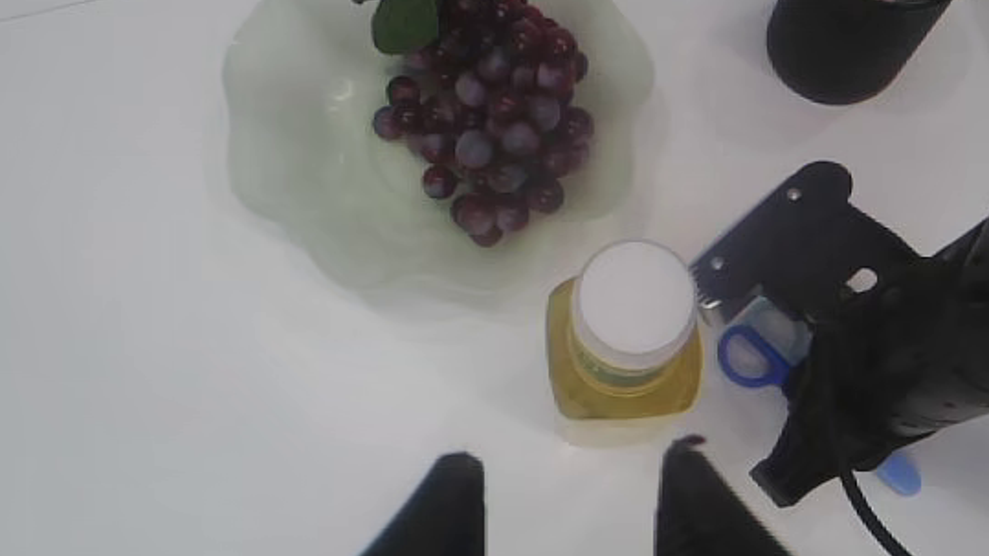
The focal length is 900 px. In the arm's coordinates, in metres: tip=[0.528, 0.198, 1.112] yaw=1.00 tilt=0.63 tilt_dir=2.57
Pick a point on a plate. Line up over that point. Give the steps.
Plate: pixel (307, 76)
Where the gripper would land: (563, 521)
Offset right in the picture ≈ -0.142 m
Offset up in the picture ≈ 0.237 m
Picture right, in the arm's axes = (cos(yaw), sin(yaw)) = (cos(1.00), sin(1.00)) = (0.540, 0.841)
Picture up, in the arm's axes = (-sin(yaw), cos(yaw)) = (-0.841, 0.540)
Move = offset right × picture right + offset up × picture up = -0.142 × (0.540, 0.841) + 0.237 × (-0.841, 0.540) = (-0.276, 0.009) m
New position = tip + move = (0.528, 0.198) + (-0.276, 0.009) = (0.252, 0.207) m
Length of the move = √((-0.276)² + 0.009²) = 0.276 m
Already lined up (within 0.02 m)? 0.276 ≥ 0.02, so no
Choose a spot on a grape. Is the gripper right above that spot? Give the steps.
Grape: pixel (474, 149)
Where the gripper would land: (563, 521)
Offset right in the picture ≈ -0.044 m
Offset up in the picture ≈ 0.174 m
Picture right, in the arm's axes = (cos(yaw), sin(yaw)) = (cos(1.00), sin(1.00)) = (0.540, 0.841)
Picture up, in the arm's axes = (-sin(yaw), cos(yaw)) = (-0.841, 0.540)
Move = offset right × picture right + offset up × picture up = -0.044 × (0.540, 0.841) + 0.174 × (-0.841, 0.540) = (-0.170, 0.057) m
New position = tip + move = (0.528, 0.198) + (-0.170, 0.057) = (0.358, 0.255) m
Length of the move = √((-0.170)² + 0.057²) = 0.179 m
Lined up (within 0.02 m)? 0.179 ≥ 0.02, so no
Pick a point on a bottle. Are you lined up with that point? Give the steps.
Bottle: pixel (621, 320)
Where the gripper would land: (563, 521)
Offset right in the picture ≈ 0.017 m
Offset up in the picture ≈ 0.060 m
Picture right, in the arm's axes = (cos(yaw), sin(yaw)) = (cos(1.00), sin(1.00)) = (0.540, 0.841)
Picture up, in the arm's axes = (-sin(yaw), cos(yaw)) = (-0.841, 0.540)
Move = offset right × picture right + offset up × picture up = 0.017 × (0.540, 0.841) + 0.060 × (-0.841, 0.540) = (-0.041, 0.047) m
New position = tip + move = (0.528, 0.198) + (-0.041, 0.047) = (0.487, 0.245) m
Length of the move = √((-0.041)² + 0.047²) = 0.062 m
Lined up (within 0.02 m)? 0.062 ≥ 0.02, so no
